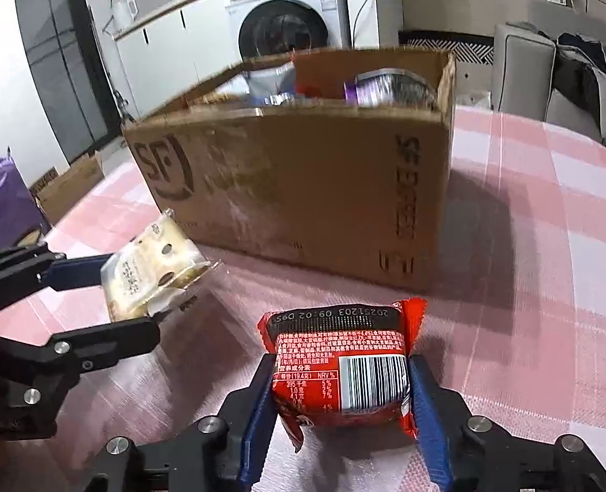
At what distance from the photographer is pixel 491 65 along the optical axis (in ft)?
6.122

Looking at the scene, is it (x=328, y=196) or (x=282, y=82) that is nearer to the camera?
(x=328, y=196)

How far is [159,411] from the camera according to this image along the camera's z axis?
18.0 centimetres

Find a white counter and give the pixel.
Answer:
[180,3]

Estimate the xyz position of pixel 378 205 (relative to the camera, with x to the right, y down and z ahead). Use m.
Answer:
(0.042, -0.023, 0.177)

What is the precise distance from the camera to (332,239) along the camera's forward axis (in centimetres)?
21.3

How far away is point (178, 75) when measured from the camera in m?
2.392

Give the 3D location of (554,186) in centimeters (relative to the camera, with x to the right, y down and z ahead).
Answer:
(27.8, -7.7, 28.0)

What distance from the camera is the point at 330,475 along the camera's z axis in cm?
13.6

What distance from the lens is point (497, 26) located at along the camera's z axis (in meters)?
1.501

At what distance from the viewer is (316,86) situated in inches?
13.24

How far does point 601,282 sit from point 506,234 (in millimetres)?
99

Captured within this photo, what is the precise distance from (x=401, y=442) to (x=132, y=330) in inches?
5.94

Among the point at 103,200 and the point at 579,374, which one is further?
the point at 103,200

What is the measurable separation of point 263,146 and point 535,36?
176.6 cm

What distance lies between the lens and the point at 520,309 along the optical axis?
0.184 metres

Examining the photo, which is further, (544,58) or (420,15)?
(420,15)

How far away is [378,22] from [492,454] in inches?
85.73
